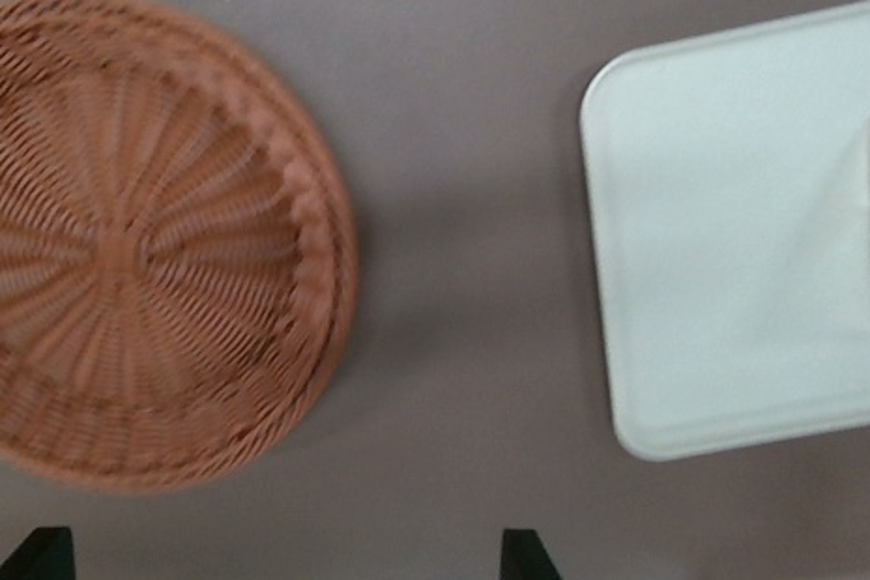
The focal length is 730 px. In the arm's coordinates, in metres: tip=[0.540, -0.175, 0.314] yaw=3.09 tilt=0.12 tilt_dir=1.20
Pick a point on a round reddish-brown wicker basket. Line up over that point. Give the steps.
Round reddish-brown wicker basket: pixel (98, 234)
Where the gripper would land: (339, 277)
Gap right in the image ~ -0.151 m
Gap up in the image ~ 0.016 m
Image right, in the arm's axes = (cos(yaw), sin(yaw)) = (cos(3.09), sin(3.09)) = (-0.999, 0.052)
Image up, in the arm's axes = (-sin(yaw), cos(yaw)) = (-0.052, -0.999)
Move = gap right * image right + gap up * image up = -0.151 * (-0.999, 0.052) + 0.016 * (-0.052, -0.999) = (0.150, -0.024) m
Target = tip + move = (0.540, -0.175) + (0.150, -0.024) = (0.690, -0.199) m
Length of the move = sqrt(0.150**2 + (-0.024)**2) = 0.152 m
Already lined up (within 0.02 m)? 0.152 >= 0.02, so no
